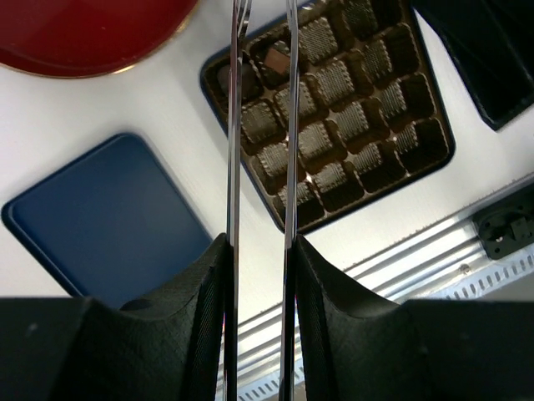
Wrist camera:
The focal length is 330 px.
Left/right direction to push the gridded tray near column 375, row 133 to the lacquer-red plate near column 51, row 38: left.
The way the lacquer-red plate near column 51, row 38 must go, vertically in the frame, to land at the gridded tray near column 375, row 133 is down.
